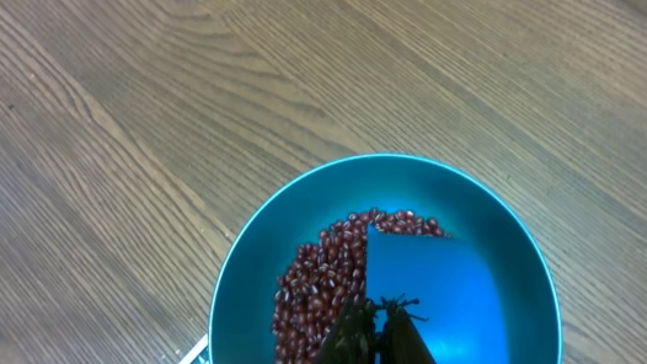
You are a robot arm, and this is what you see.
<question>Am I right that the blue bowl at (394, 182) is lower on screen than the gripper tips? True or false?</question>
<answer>false</answer>
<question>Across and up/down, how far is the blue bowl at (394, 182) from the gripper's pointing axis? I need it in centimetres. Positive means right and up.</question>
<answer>0.5, -2.8</answer>
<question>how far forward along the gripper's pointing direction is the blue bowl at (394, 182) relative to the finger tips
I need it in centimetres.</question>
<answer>14.2</answer>
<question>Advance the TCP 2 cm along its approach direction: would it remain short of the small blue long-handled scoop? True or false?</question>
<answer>true</answer>
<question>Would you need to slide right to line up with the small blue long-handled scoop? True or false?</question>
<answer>true</answer>
